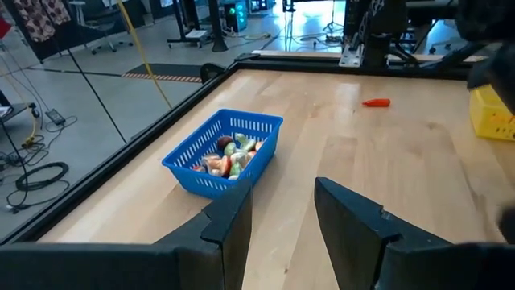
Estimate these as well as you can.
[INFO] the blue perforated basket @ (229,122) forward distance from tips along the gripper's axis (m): 0.325
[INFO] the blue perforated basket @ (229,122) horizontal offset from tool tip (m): left by 0.061
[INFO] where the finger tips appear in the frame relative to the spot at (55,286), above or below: above
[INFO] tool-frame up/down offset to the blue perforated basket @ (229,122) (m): down by 0.053
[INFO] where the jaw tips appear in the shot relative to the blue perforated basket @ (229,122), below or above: below
